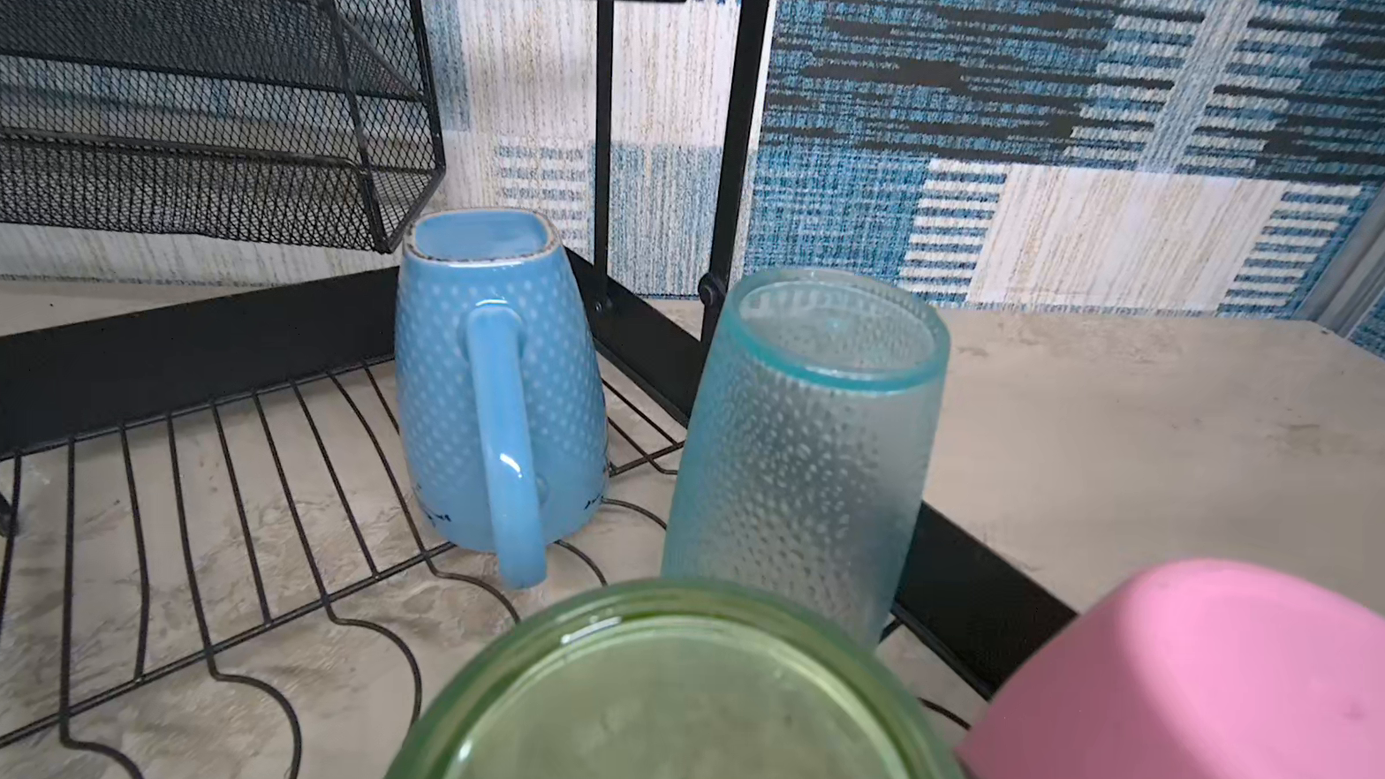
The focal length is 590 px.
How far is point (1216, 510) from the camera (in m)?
0.325
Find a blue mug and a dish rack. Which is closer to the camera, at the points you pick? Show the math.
Blue mug: pixel (497, 376), depth ≈ 18.2 cm
Dish rack: pixel (62, 450), depth ≈ 26.3 cm
Comparison: 18.2 < 26.3
Closer: blue mug
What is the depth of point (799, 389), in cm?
13.6
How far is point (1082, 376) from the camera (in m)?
0.427
